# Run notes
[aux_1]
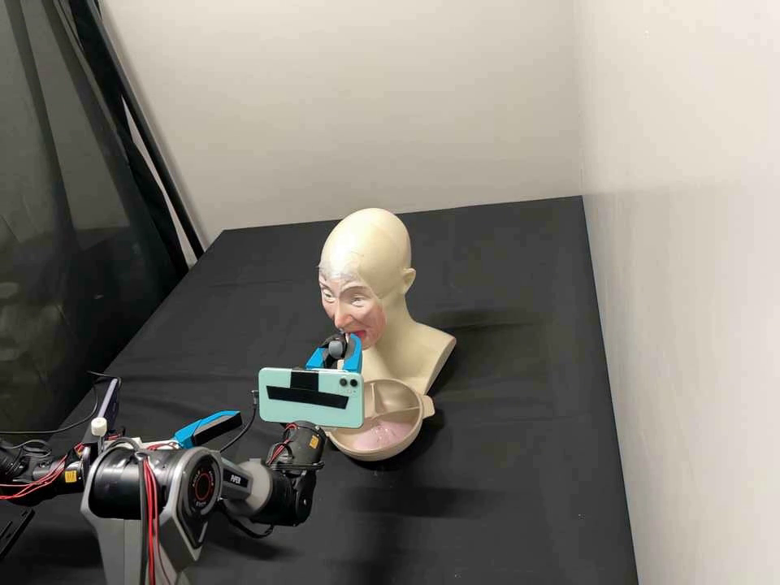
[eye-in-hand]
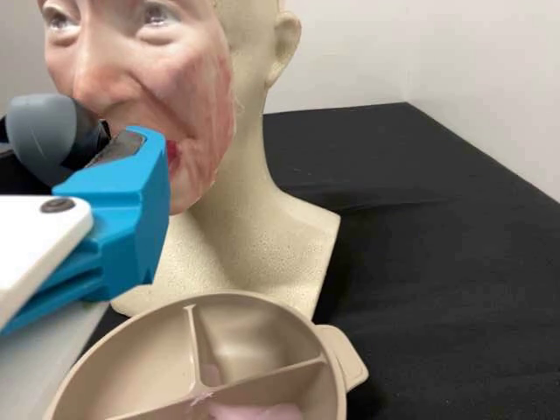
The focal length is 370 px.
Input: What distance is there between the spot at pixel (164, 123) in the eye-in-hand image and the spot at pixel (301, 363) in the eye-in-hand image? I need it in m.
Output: 0.175 m.
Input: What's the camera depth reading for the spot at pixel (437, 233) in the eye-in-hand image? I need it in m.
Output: 0.435 m.
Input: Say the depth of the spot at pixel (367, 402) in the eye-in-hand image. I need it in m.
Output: 0.267 m.
